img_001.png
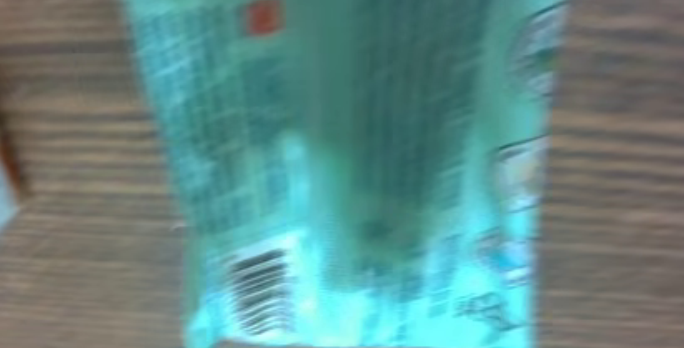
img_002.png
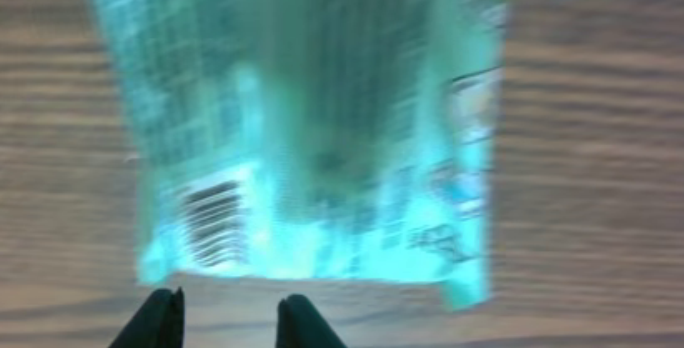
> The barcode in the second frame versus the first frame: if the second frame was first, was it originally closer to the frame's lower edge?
no
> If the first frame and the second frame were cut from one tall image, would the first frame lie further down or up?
up
